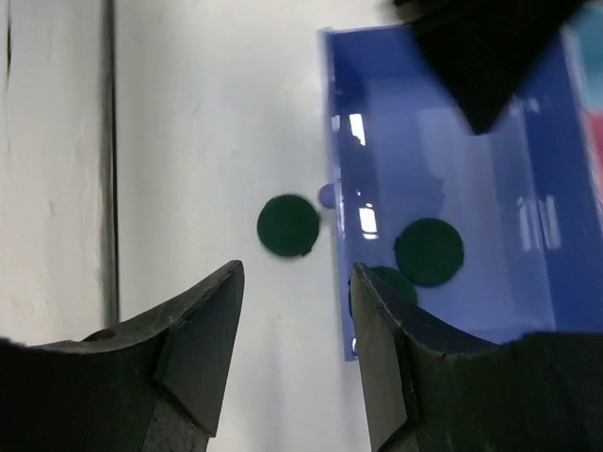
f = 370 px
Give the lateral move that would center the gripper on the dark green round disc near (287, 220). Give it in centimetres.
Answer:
left by 1.3 cm
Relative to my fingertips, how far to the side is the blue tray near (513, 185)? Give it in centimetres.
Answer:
right by 17.2 cm
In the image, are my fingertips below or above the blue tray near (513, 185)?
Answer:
below
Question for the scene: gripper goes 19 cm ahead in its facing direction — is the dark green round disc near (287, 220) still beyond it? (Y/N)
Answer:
N
